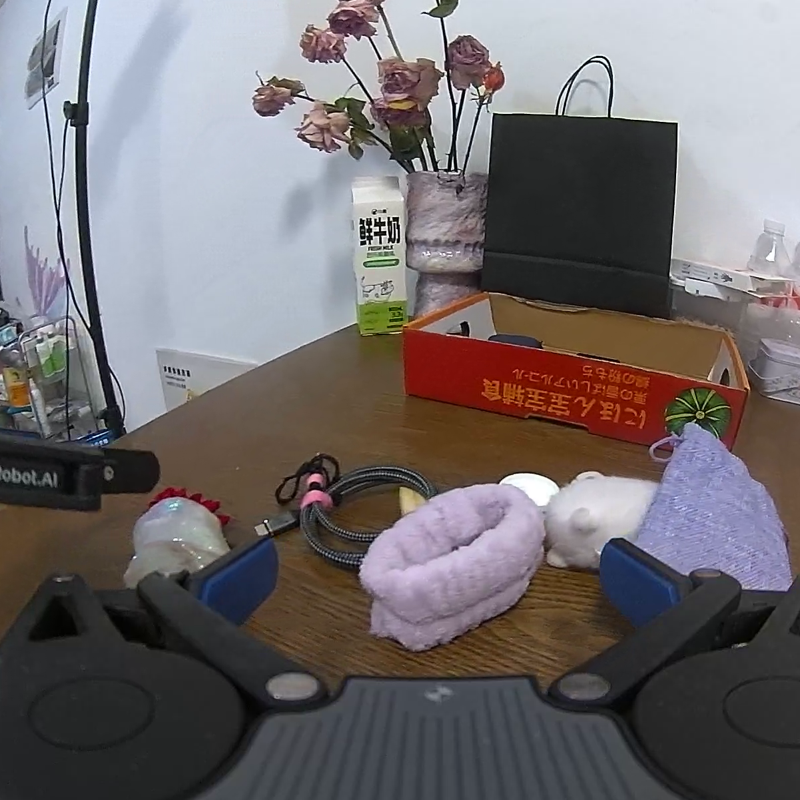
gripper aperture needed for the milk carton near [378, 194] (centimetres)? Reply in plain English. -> 7.1 cm
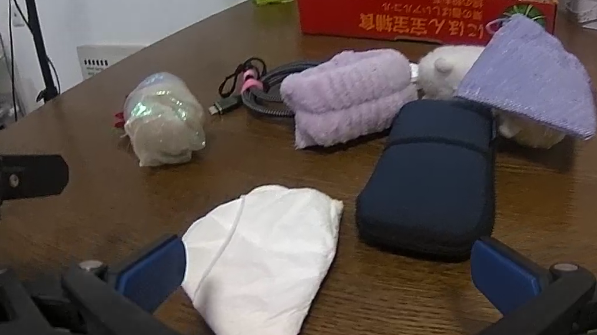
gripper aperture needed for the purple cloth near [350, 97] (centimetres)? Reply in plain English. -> 8.8 cm
